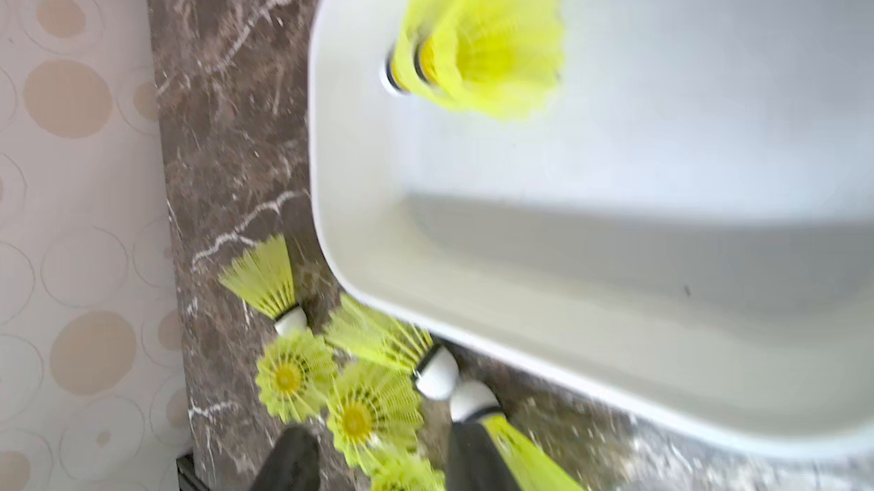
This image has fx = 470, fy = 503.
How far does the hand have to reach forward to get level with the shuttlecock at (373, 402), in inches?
6.9 in
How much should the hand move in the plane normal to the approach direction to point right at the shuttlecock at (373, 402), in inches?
0.4 in to the left / 7.8 in down
